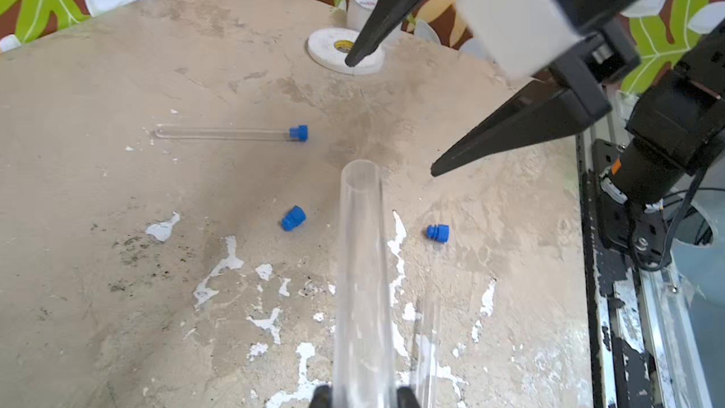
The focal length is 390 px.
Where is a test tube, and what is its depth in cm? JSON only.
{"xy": [164, 130], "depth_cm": 41.9}
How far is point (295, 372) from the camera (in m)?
0.276
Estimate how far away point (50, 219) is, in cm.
32.3
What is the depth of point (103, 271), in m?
0.301
